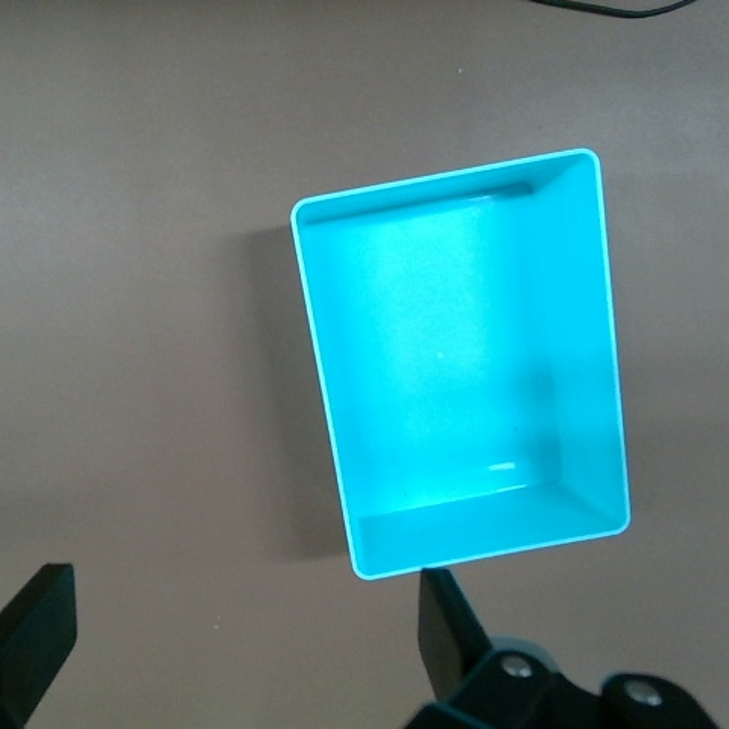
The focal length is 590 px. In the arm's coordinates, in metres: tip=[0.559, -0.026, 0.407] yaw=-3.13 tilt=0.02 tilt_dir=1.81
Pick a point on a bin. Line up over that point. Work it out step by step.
Bin: at (456, 348)
Where the gripper would land: (274, 369)
Error right in the picture ≈ 0.177 m
Error up in the picture ≈ 0.017 m
Picture right, in the arm's axes = (cos(yaw), sin(yaw)) = (cos(-3.13), sin(-3.13)) = (-1.000, -0.012)
Picture up, in the arm's axes = (-sin(yaw), cos(yaw)) = (0.012, -1.000)
Move = error right × picture right + error up × picture up = 0.177 × (-1.000, -0.012) + 0.017 × (0.012, -1.000) = (-0.177, -0.019) m
New position = tip + move = (0.559, -0.026) + (-0.177, -0.019) = (0.382, -0.045) m
Distance to move = √((-0.177)² + (-0.019)²) = 0.178 m
Lined up before moving (within 0.02 m)? 0.178 ≥ 0.02, so no
